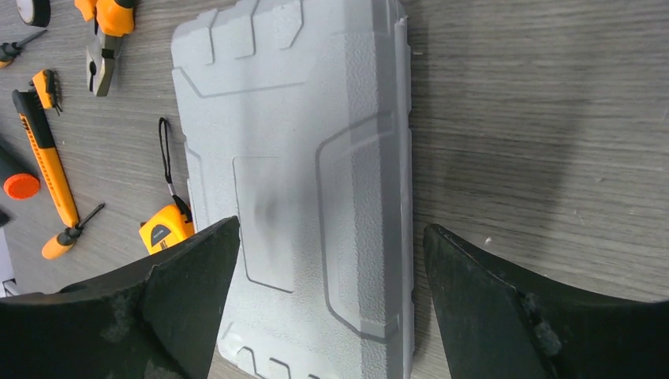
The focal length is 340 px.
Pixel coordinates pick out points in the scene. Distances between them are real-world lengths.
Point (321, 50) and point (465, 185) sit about 8.6 centimeters from each other.
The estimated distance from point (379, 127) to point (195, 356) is 9.9 centimeters.
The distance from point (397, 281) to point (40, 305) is 11.9 centimeters.
